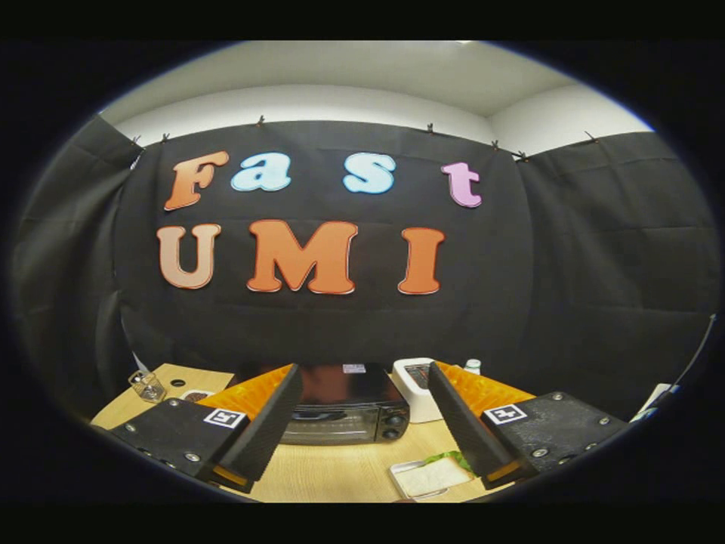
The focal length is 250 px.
Input: Between the toaster oven @ column 343, row 412 and pixel column 384, row 119, what's closest to the camera? Answer in a sentence.
Output: That's the toaster oven @ column 343, row 412.
Input: How far does the camera sit from pixel column 192, row 325? Tell me briefly.
Output: Estimated at 76.2 centimetres.
Input: how far pixel column 384, row 119 from the toaster oven @ column 343, row 412
Answer in a sentence.
Output: That's roughly 171.9 centimetres.
Input: quick q: pixel column 250, row 279 under 100 centimetres from the cam?
Output: yep
